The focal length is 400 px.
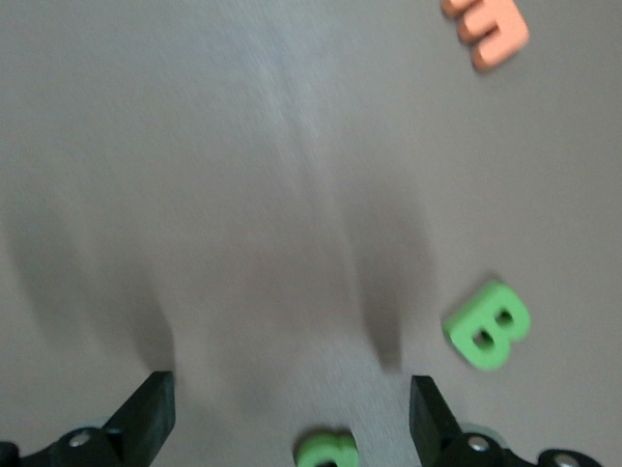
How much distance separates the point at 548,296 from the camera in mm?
166

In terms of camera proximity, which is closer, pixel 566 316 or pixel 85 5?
pixel 85 5

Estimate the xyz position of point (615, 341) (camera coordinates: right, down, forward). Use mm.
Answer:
(132, 47, 170)

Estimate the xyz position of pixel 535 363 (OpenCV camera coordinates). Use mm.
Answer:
(96, 56, 168)

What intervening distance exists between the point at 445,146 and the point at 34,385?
186 mm

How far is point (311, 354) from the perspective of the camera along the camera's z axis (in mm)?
162

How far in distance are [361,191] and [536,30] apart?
9.3cm

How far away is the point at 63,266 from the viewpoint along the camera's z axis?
6.03 inches

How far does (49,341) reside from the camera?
0.509 ft

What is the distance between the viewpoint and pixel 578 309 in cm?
16.7

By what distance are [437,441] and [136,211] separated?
0.130 meters

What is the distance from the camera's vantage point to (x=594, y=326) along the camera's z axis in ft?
0.553

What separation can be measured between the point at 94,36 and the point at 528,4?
0.537 ft

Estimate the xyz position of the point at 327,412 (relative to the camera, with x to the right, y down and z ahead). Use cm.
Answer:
(0.7, 7.4, 16.4)

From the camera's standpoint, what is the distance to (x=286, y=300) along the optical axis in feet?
0.523

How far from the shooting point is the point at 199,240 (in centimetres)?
15.5

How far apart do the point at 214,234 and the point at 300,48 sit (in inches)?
3.04

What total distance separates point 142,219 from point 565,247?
0.561ft

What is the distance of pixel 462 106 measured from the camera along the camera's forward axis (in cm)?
15.7
